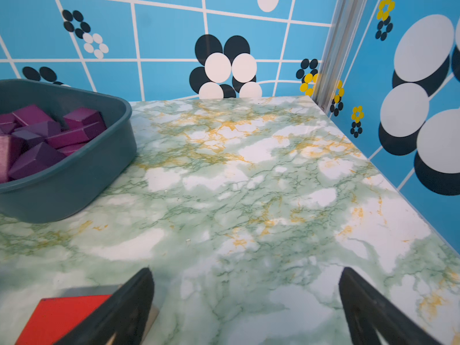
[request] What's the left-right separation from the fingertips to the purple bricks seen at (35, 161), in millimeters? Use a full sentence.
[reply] In the left-right direction, the purple bricks seen at (35, 161) is displaced from the claw by 207 mm to the left.
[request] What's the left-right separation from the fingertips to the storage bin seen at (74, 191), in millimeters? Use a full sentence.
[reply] In the left-right direction, the storage bin seen at (74, 191) is displaced from the claw by 165 mm to the left.
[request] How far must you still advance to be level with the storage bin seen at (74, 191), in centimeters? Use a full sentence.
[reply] Along the tool axis, the storage bin seen at (74, 191) sits beyond the tool tip by 9.5 cm.
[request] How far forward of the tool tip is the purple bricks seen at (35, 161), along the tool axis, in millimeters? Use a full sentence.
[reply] Looking down the gripper's axis, the fingertips are behind the purple bricks seen at (35, 161) by 110 mm.
